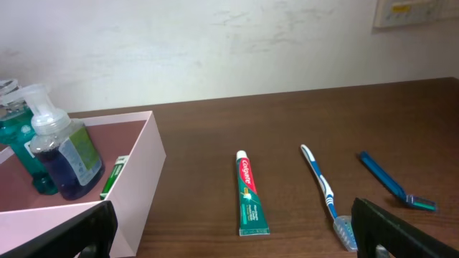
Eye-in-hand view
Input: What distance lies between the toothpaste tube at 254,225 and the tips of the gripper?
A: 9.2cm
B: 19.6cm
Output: B
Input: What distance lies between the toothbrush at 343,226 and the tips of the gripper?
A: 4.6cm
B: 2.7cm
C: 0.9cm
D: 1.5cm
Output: A
